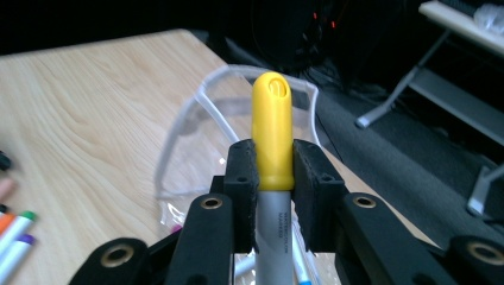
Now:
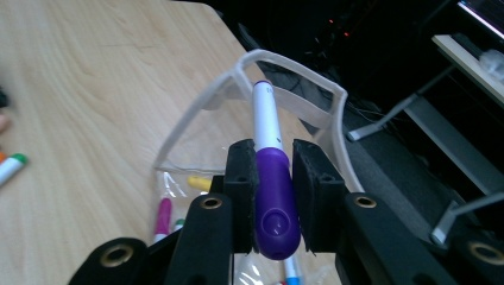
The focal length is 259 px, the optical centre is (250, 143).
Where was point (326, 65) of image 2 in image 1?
[320, 59]
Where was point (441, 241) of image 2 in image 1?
[480, 212]
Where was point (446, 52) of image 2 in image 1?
[436, 20]
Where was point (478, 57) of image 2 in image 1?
[472, 15]
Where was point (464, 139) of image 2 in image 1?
[479, 101]
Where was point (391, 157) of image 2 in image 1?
[407, 135]
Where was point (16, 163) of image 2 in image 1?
[26, 220]
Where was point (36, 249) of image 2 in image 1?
out of view
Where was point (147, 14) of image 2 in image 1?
[129, 53]
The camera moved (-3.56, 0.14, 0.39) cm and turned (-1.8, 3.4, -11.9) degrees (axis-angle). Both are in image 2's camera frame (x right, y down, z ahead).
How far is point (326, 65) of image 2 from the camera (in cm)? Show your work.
In image 1: (320, 59)
Lens distortion: small
With the camera's turn undone = (320, 59) rotated by (1.8, -3.4, 11.9) degrees = (321, 66)
Shift in x = 321 - 326 = -5 px, too small to triangulate
Depth by eye ≈ 193.5 cm
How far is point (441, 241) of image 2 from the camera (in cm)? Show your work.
In image 1: (480, 212)
Lens distortion: small
With the camera's turn undone = (480, 212) rotated by (1.8, -3.4, 11.9) degrees = (435, 242)
Shift in x = 435 - 441 = -6 px, too small to triangulate
Depth by eye ≈ 143.4 cm
